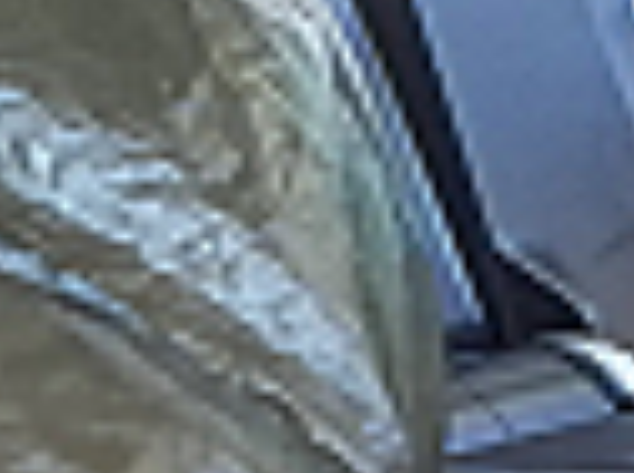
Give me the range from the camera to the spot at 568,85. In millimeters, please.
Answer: About 603 mm.
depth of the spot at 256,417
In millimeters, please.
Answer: About 134 mm.
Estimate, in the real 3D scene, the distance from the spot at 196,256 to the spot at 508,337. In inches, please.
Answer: About 16 in.
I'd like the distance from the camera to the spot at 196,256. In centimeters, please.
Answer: About 15 cm.
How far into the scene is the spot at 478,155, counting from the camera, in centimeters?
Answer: About 56 cm.
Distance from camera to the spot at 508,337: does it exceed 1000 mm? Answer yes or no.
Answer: No.
